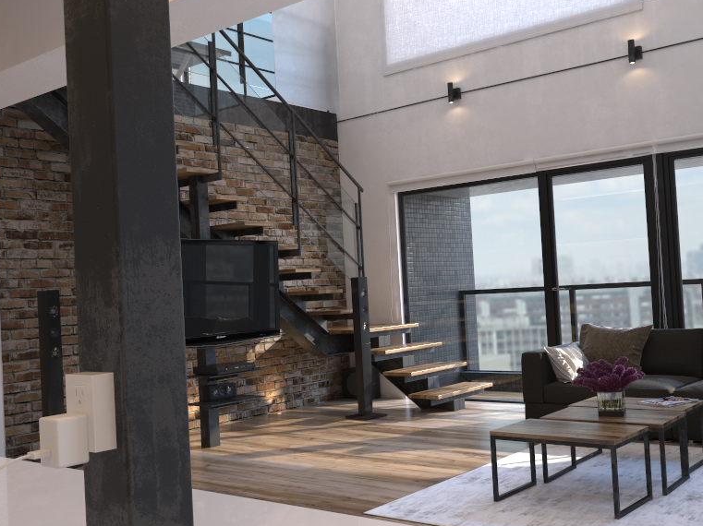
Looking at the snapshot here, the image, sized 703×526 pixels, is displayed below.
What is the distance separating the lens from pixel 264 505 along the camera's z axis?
1496 mm

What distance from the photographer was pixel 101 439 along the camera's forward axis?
3.36 ft

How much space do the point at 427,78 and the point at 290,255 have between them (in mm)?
2423

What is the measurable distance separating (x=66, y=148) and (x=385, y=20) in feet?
12.1

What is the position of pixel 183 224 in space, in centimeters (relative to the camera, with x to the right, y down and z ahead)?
(-130, -30, 638)

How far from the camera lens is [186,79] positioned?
585cm

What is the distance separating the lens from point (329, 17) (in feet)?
27.9

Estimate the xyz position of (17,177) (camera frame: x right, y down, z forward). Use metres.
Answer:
(-2.36, -0.60, 5.87)

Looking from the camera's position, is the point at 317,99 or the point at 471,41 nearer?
the point at 471,41

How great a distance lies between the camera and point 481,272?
7.55 m

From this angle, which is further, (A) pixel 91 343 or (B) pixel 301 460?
(B) pixel 301 460

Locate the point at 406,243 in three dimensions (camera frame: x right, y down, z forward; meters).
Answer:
(0.55, -0.20, 8.10)

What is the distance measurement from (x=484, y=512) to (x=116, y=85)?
10.7 ft

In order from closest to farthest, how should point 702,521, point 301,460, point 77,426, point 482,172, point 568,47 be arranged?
point 77,426
point 702,521
point 301,460
point 568,47
point 482,172

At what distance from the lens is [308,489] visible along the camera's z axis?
4.55m

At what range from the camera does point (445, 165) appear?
772cm

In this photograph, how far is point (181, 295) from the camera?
111 centimetres

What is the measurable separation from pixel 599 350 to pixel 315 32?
4.36 m

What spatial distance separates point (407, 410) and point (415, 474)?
2.54m

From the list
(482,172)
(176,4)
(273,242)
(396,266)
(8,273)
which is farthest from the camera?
(396,266)

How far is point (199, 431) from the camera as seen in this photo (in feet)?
22.3

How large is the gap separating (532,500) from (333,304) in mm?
4538

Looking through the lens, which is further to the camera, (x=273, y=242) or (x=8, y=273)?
(x=273, y=242)
